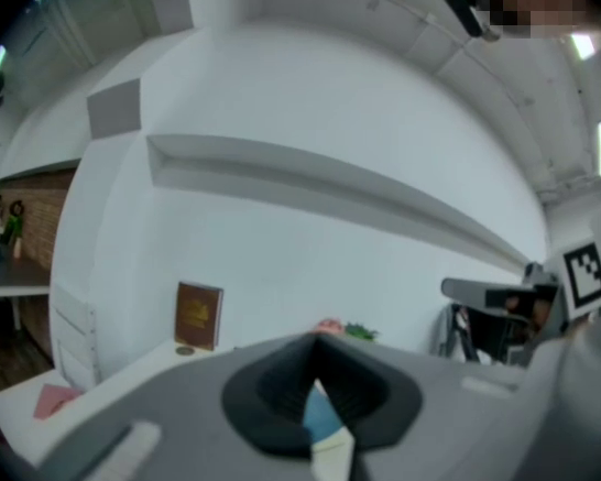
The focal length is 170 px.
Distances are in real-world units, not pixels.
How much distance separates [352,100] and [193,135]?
66.2 cm

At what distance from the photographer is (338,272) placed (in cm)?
62.2

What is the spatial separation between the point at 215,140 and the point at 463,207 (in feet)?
3.661

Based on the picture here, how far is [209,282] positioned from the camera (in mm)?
555

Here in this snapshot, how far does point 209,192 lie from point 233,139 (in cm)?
22.8

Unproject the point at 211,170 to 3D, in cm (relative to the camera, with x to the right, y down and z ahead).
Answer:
(-36.6, -29.2, 62.3)

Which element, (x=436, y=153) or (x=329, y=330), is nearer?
(x=329, y=330)

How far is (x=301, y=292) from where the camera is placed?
59.2 cm

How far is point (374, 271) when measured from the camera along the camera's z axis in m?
0.643

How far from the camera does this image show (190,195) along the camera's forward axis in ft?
1.958

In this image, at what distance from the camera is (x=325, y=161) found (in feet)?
1.786

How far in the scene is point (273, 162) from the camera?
60.1 centimetres

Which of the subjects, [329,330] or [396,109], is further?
[396,109]

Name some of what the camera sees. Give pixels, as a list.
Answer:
- teal notebook (320, 412)

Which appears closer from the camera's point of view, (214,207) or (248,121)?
(248,121)

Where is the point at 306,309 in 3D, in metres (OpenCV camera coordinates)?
(0.020, 0.257, 0.583)

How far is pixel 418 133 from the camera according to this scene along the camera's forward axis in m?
0.631

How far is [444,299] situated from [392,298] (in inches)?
14.61
